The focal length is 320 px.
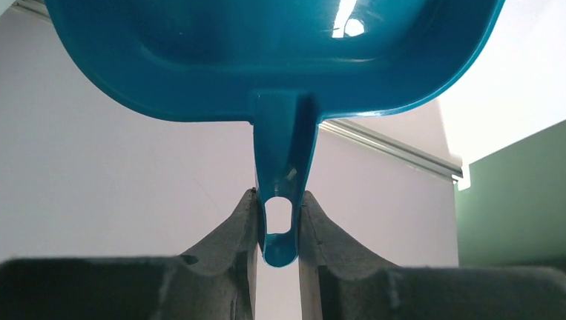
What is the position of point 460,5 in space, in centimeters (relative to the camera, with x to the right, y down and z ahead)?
(5.4, -4.7, 9.6)

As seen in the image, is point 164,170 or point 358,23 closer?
point 358,23

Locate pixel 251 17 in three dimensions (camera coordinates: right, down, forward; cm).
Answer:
(-1.0, -4.7, 10.4)

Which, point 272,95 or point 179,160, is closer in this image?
point 272,95

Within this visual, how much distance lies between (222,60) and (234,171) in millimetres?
456

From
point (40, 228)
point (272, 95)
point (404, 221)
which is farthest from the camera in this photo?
point (404, 221)

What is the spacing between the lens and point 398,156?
71.8cm

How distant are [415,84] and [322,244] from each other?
0.193 feet

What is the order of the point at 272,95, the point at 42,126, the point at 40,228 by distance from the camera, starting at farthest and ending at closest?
the point at 42,126 > the point at 40,228 > the point at 272,95

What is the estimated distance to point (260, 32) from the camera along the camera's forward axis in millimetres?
106

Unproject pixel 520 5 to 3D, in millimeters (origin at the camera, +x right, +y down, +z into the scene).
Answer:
(312, -203, 413)

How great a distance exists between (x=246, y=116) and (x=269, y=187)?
1.22 inches

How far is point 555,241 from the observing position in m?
1.144

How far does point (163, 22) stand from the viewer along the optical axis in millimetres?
101

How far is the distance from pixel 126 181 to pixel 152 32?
44.4cm

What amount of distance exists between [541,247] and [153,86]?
1.524 m

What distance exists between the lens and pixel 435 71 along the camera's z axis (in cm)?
10.0

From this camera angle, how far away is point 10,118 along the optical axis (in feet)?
1.535

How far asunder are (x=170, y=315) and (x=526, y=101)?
683mm

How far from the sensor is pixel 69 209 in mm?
451

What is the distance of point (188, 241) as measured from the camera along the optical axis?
48.9 centimetres

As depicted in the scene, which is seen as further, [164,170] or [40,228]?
[164,170]

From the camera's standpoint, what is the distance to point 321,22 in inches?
4.15
